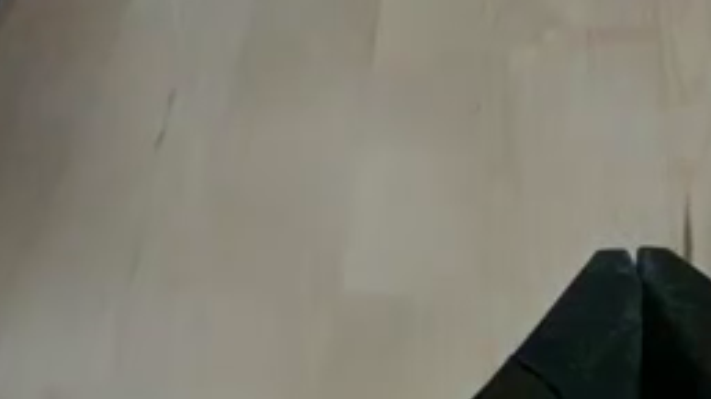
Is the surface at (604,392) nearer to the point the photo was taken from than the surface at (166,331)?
yep
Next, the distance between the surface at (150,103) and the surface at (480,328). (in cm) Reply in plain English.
My estimate is 14.2 cm.
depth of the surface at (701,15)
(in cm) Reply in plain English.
Around 29.0 cm.
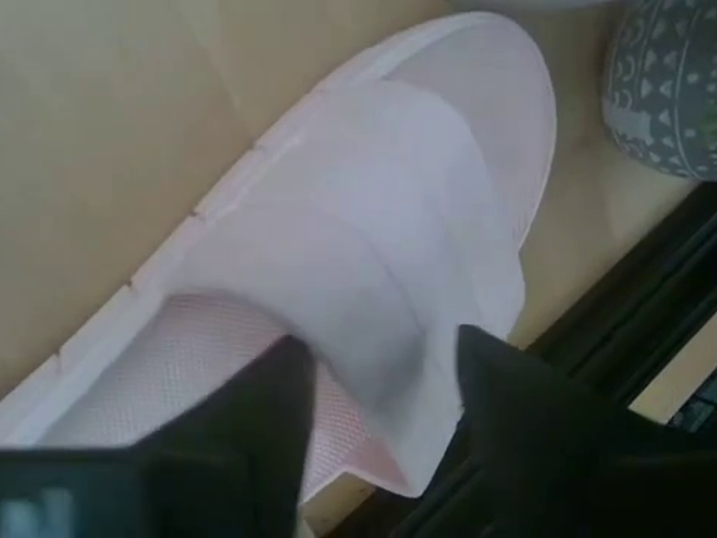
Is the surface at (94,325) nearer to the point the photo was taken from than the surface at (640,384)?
yep
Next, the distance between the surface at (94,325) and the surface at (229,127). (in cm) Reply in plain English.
My estimate is 6.5 cm.
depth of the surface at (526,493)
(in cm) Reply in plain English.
Around 7.3 cm.
